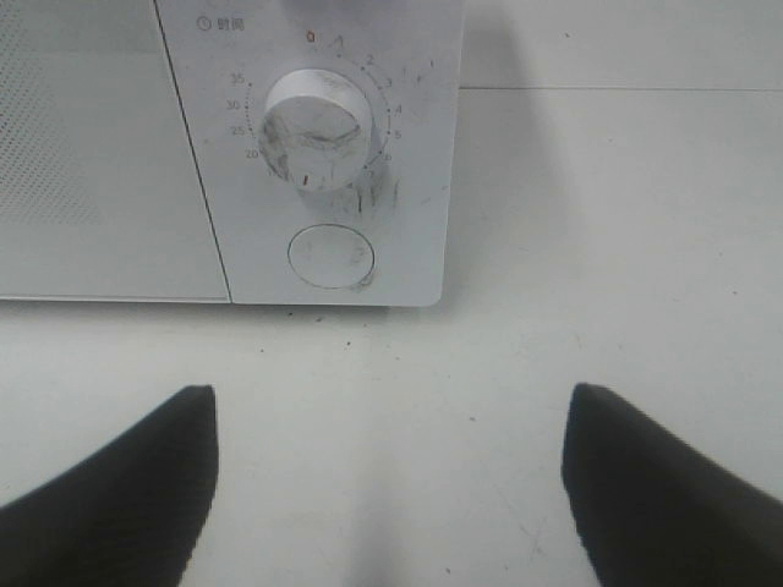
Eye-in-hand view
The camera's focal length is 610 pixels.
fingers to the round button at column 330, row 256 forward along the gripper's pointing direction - 14 cm
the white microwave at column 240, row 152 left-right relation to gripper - Left
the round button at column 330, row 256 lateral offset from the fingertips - Left 2 cm
